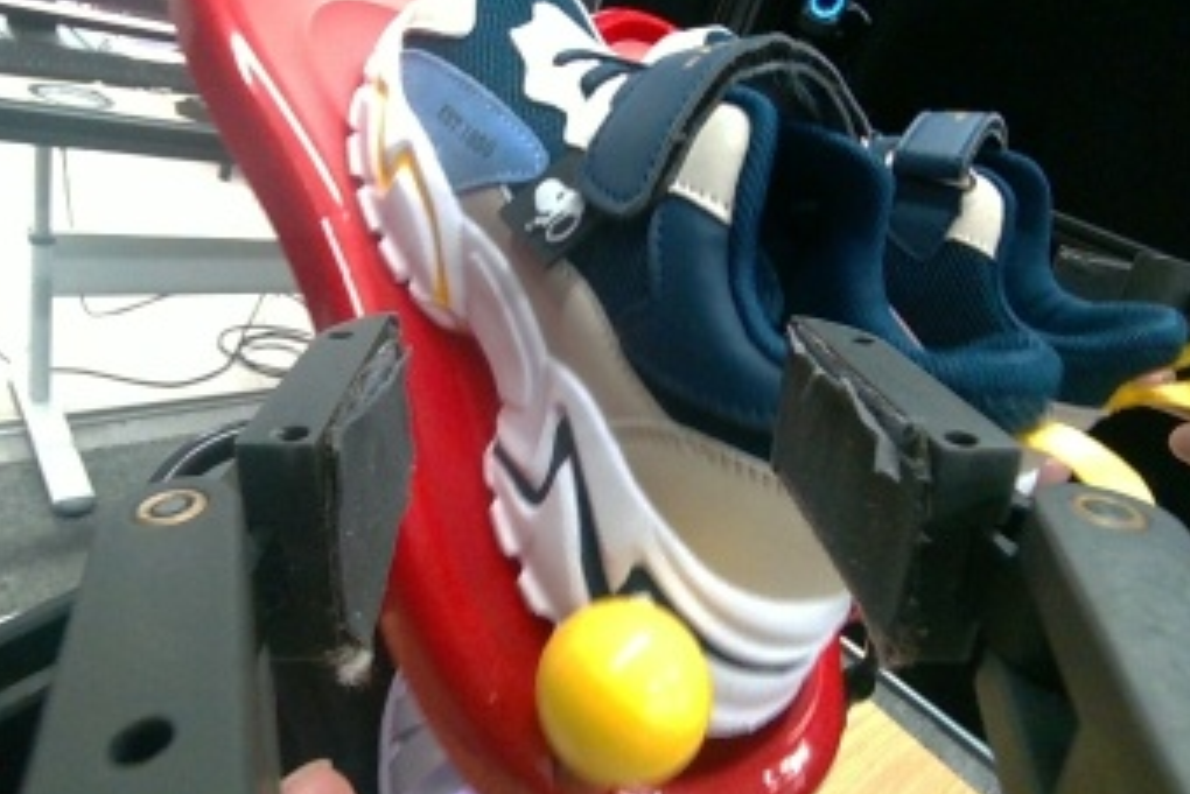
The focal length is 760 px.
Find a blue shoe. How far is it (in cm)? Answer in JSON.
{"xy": [565, 166], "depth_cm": 17.3}
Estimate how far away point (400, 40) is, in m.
0.220
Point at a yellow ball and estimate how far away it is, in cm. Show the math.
Location: (621, 673)
Edge pixels: (537, 692), (712, 692)
Size in the image = 712 - 537 = 175 px
True size ≈ 3.2 cm
Distance from the camera = focal length · true size / size in the image = 760 · 3.2 / 175 = 13.9 cm
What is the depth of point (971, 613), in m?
0.078
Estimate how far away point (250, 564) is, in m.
0.068
